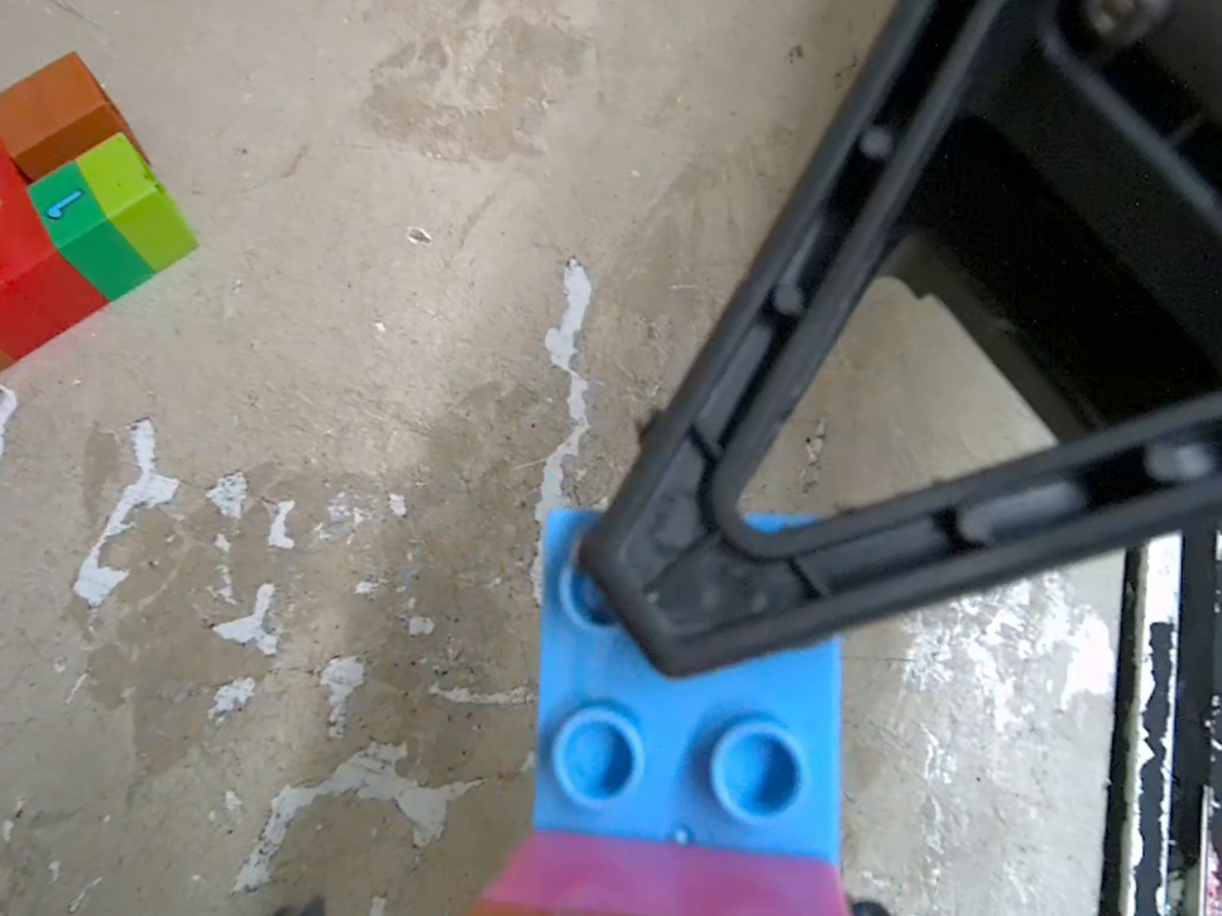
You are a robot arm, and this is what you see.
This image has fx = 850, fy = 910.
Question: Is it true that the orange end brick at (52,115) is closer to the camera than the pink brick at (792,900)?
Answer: no

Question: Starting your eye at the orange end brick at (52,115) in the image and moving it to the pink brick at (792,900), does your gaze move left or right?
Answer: right

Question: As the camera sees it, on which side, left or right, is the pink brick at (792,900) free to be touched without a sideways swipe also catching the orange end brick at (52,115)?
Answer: right

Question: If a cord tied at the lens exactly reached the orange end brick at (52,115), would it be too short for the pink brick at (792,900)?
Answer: no

